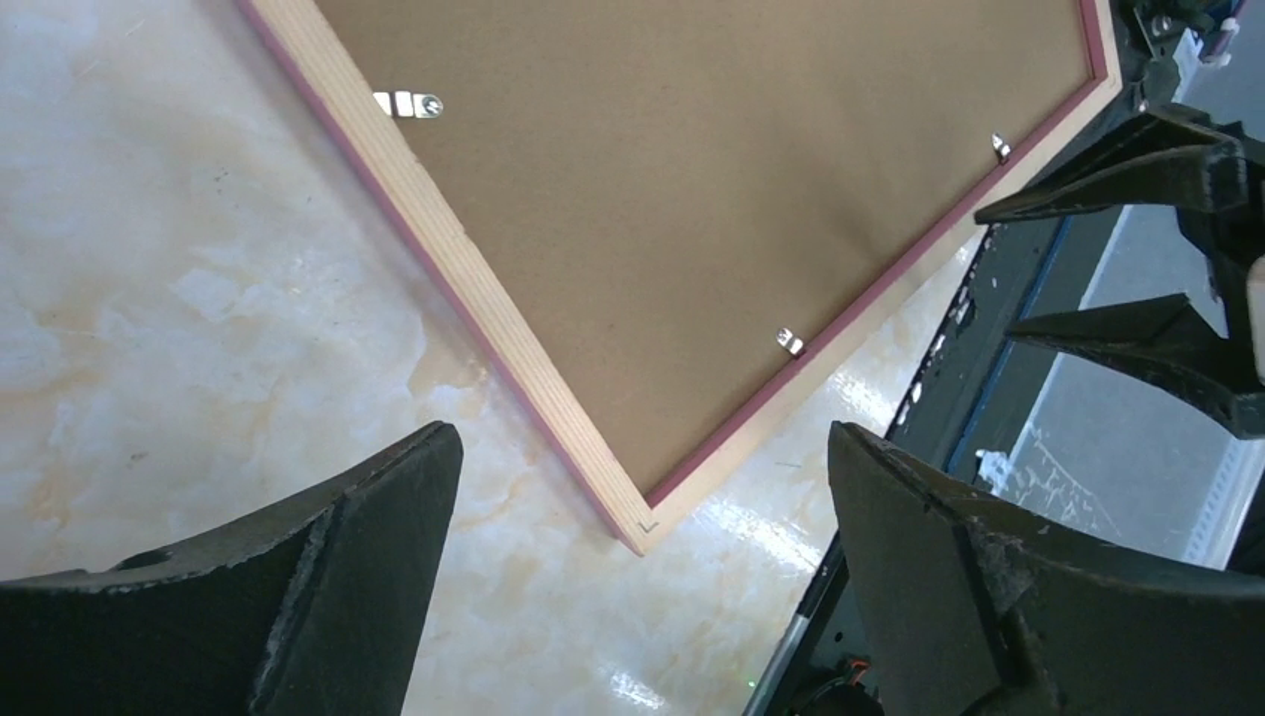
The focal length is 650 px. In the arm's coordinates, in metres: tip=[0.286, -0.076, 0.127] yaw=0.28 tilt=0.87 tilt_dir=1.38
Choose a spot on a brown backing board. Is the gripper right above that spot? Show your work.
Brown backing board: pixel (695, 160)
Spot straight below the gripper: (513, 381)
Offset right in the picture ~ 0.089 m
Offset up in the picture ~ 0.089 m
Picture right, in the arm's axes = (cos(yaw), sin(yaw)) = (cos(0.28), sin(0.28)) = (0.961, 0.276)
Picture up, in the arm's axes = (-sin(yaw), cos(yaw)) = (-0.276, 0.961)
Move = offset right * picture right + offset up * picture up = 0.089 * (0.961, 0.276) + 0.089 * (-0.276, 0.961) = (0.061, 0.110) m
Target = tip + move = (0.286, -0.076) + (0.061, 0.110) = (0.347, 0.034) m
Distance to move = sqrt(0.061**2 + 0.110**2) = 0.126 m
Lined up (within 0.02 m)? 0.126 >= 0.02, so no
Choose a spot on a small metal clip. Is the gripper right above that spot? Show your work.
Small metal clip: pixel (788, 339)
Spot straight below the gripper: (513, 381)
Offset right in the picture ~ 0.145 m
Offset up in the picture ~ 0.008 m
Picture right, in the arm's axes = (cos(yaw), sin(yaw)) = (cos(0.28), sin(0.28)) = (0.961, 0.276)
Picture up, in the arm's axes = (-sin(yaw), cos(yaw)) = (-0.276, 0.961)
Move = offset right * picture right + offset up * picture up = 0.145 * (0.961, 0.276) + 0.008 * (-0.276, 0.961) = (0.137, 0.048) m
Target = tip + move = (0.286, -0.076) + (0.137, 0.048) = (0.423, -0.028) m
Distance to move = sqrt(0.137**2 + 0.048**2) = 0.145 m
Lined up (within 0.02 m)? 0.145 >= 0.02, so no
